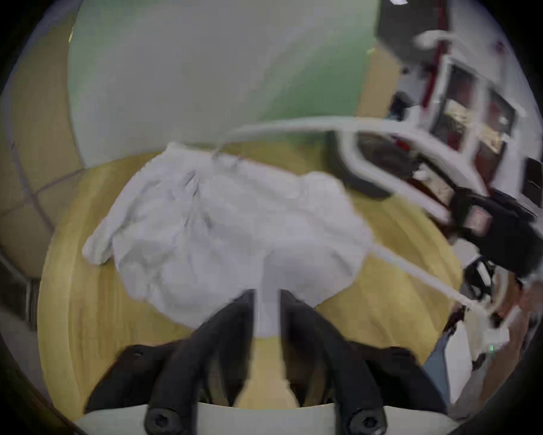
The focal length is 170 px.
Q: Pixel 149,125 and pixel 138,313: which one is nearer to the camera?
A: pixel 138,313
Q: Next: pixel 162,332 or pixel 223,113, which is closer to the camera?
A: pixel 162,332
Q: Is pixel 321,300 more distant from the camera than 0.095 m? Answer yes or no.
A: yes
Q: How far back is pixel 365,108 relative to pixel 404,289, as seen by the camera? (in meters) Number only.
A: 0.428
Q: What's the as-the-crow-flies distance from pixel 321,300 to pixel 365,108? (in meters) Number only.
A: 0.944
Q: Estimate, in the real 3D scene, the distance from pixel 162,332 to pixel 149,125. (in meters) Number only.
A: 0.549
